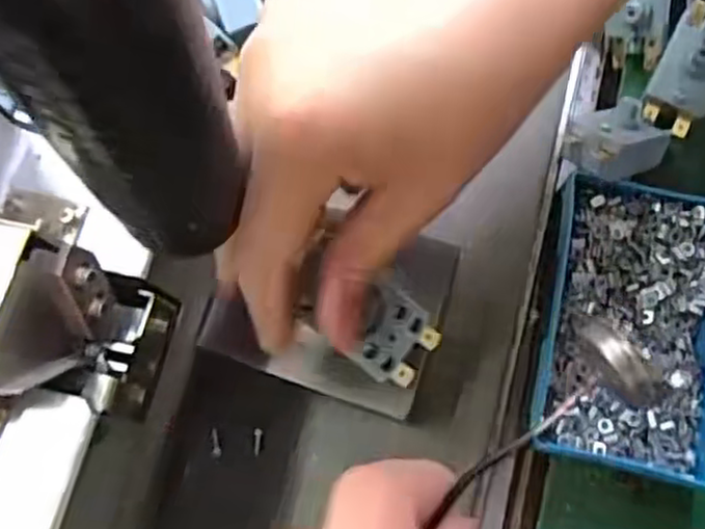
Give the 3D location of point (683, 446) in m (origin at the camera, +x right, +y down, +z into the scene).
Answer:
(0.131, 0.070, 0.284)

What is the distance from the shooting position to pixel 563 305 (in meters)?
0.299

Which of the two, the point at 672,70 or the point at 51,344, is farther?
the point at 672,70

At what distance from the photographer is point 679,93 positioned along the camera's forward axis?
1.016ft

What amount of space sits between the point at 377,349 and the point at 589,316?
109mm

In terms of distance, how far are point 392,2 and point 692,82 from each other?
19.5 cm

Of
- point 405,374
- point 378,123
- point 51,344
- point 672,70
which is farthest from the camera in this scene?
point 672,70

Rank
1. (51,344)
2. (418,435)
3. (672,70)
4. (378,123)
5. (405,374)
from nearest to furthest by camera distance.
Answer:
(378,123) → (51,344) → (405,374) → (418,435) → (672,70)

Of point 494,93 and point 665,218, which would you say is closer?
point 494,93

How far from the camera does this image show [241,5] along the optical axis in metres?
0.302

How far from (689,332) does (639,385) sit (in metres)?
0.030

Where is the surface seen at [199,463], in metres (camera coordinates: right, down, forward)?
(-0.055, 0.071, 0.279)

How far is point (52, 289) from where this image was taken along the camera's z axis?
20.6 centimetres

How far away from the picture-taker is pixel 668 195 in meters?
0.294

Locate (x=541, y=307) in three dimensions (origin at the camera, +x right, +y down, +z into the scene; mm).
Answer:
(80, 17, 299)

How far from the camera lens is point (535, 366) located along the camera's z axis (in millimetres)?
295

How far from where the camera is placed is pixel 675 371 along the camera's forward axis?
290 mm

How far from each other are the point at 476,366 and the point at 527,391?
0.024 meters

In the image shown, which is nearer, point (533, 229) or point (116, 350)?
point (116, 350)

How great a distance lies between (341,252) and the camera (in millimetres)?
209

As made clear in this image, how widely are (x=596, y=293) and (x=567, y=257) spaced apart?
19 mm

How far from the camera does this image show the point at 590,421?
11.41 inches
